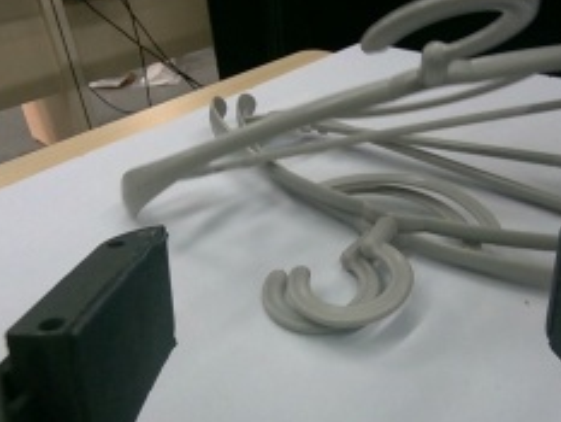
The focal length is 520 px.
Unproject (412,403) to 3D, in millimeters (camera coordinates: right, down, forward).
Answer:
(58, 85, 224)

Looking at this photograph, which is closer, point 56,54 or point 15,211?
point 15,211

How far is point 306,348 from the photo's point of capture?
25.7 centimetres

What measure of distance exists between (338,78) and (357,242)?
305 mm

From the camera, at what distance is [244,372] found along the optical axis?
24.8 cm

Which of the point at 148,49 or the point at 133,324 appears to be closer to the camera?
the point at 133,324

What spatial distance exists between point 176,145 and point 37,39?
1.269 metres

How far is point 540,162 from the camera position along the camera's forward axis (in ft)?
1.238

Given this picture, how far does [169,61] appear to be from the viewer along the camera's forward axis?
1767 millimetres

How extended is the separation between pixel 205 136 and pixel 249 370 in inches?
10.77

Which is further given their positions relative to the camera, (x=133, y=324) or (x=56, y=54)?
(x=56, y=54)

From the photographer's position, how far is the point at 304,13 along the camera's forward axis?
4.587ft

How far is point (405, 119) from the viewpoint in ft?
1.520

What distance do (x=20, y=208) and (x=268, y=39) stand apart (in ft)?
3.943

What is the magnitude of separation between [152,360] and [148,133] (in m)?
0.422

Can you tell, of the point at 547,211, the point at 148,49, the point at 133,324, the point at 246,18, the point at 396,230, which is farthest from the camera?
the point at 148,49

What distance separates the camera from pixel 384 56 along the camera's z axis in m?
0.615

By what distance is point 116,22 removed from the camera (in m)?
1.610

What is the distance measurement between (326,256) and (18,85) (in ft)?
4.876

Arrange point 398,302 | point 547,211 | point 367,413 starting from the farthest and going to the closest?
1. point 547,211
2. point 398,302
3. point 367,413

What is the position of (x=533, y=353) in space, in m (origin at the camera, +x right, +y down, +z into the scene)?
(0.121, 0.068, 0.239)

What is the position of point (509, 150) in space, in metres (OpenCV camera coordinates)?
(0.175, -0.046, 0.387)

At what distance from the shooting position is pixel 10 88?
1522mm
